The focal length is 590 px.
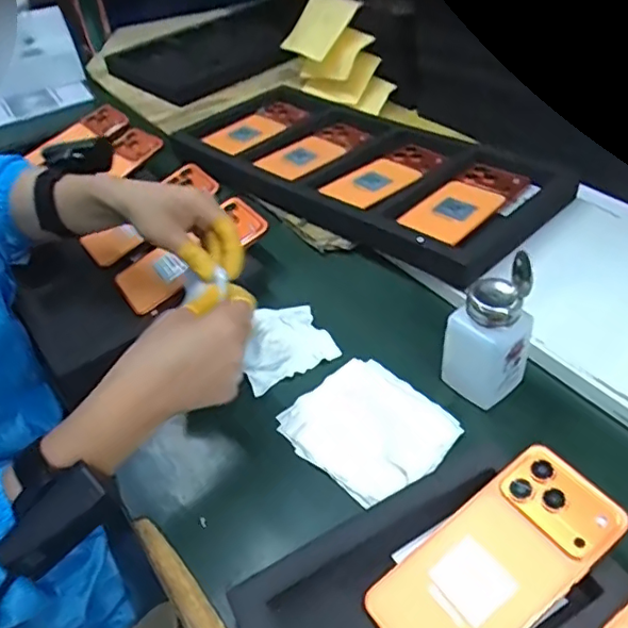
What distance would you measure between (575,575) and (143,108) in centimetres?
85.2

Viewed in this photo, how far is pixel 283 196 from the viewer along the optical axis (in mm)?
722

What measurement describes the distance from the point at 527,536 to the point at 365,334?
235 millimetres

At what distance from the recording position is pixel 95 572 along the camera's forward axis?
618 mm

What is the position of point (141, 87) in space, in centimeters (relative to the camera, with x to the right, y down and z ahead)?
(-28.1, -36.8, 96.4)

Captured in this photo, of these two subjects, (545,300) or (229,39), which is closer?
(545,300)

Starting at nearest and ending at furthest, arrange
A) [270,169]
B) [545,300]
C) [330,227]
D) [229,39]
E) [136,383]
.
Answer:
[136,383]
[545,300]
[330,227]
[270,169]
[229,39]

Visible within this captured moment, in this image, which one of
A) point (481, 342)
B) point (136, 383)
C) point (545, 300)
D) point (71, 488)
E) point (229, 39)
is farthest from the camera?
point (229, 39)

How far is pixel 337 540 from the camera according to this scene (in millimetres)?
396

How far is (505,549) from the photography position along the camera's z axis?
14.82 inches

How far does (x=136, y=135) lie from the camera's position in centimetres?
80.2

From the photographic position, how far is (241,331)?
1.439 ft

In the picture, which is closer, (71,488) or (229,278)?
(71,488)

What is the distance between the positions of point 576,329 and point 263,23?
0.865m

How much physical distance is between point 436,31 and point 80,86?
0.683m

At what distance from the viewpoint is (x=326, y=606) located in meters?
0.374

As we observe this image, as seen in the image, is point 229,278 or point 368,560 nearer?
point 368,560

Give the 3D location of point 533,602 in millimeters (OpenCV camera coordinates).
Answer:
(131, 172, 354)

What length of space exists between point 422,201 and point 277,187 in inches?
7.25

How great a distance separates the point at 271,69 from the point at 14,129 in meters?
0.436

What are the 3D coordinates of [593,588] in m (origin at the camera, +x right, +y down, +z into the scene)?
(0.169, 0.165, 0.358)

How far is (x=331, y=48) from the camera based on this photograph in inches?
35.49

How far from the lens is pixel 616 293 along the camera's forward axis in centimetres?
55.1
